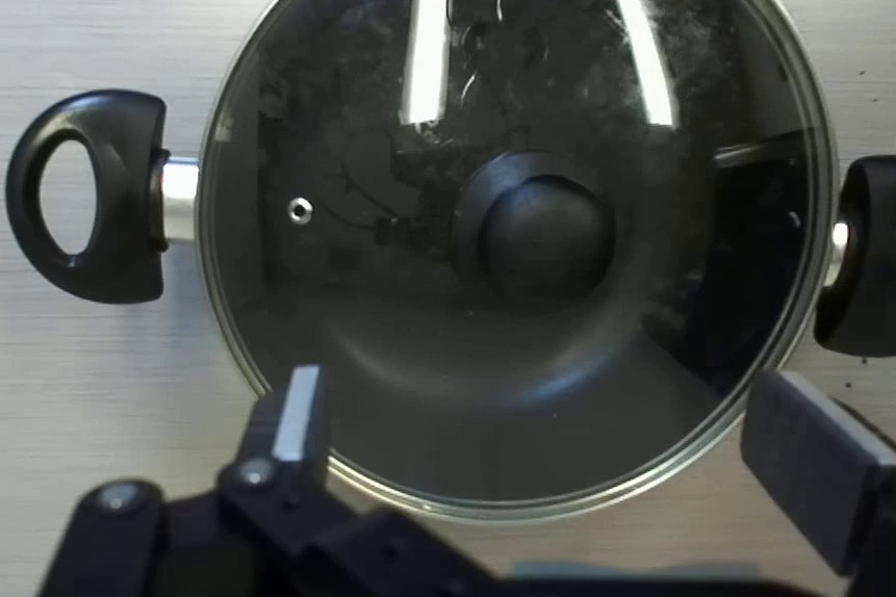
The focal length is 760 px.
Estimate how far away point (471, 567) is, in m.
0.091
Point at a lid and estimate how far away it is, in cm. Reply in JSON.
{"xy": [517, 192], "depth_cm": 24.5}
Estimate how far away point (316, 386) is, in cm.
14.6
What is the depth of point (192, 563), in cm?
11.1
